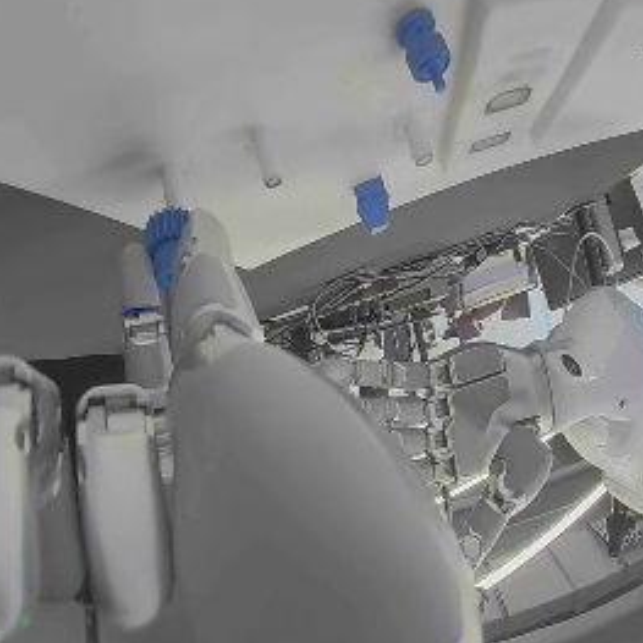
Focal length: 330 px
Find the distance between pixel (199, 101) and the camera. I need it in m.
~0.097 m
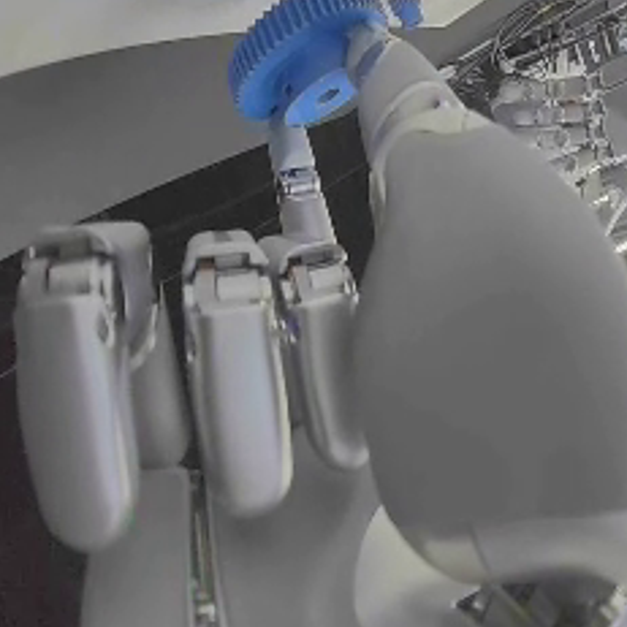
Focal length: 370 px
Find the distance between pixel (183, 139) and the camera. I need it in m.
~0.314 m
